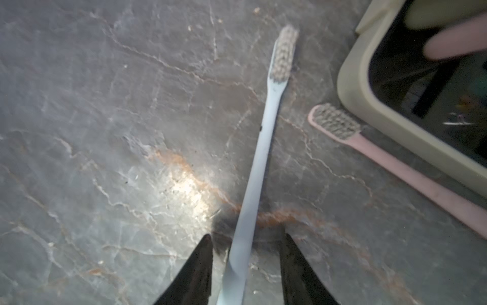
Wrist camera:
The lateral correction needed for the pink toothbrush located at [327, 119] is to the right.
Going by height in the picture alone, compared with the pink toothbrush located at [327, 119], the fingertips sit lower.
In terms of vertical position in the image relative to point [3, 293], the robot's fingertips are further up.
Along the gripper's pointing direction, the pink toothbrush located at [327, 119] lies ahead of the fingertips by 1.5 cm.
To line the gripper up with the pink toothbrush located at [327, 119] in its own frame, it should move 3.8 cm right and 6.4 cm up.
